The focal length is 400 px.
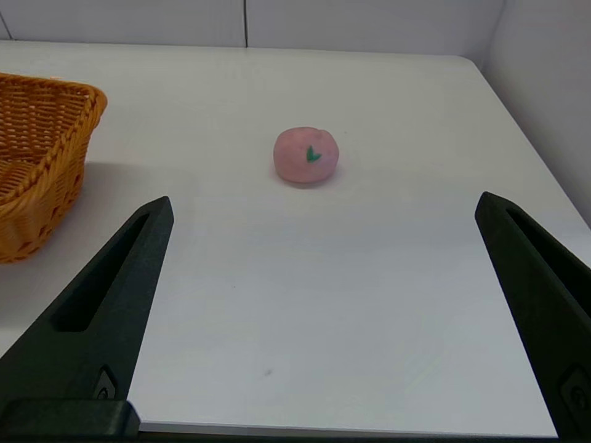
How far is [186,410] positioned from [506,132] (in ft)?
1.501

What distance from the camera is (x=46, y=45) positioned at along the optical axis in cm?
65.1

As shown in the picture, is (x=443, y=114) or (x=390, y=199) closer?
(x=390, y=199)

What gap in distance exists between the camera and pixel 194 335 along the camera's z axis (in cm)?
26.9

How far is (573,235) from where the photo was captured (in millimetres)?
353

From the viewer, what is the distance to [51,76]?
561 mm

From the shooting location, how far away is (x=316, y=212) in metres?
0.364

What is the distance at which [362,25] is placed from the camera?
623 millimetres

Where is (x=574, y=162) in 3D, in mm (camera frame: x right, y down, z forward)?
(296, -62, 426)

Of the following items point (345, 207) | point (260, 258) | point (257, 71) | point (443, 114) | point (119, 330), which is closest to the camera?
point (119, 330)

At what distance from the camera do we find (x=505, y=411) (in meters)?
0.238

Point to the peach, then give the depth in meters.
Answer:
(305, 155), 0.369 meters

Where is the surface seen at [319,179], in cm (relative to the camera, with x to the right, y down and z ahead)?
(2.3, -4.1, 38.8)

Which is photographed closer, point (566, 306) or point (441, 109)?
point (566, 306)

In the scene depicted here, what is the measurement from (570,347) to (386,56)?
0.642 meters

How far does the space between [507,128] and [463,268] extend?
0.257 m

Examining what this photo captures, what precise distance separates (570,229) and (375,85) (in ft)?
1.034

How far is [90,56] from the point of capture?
617mm
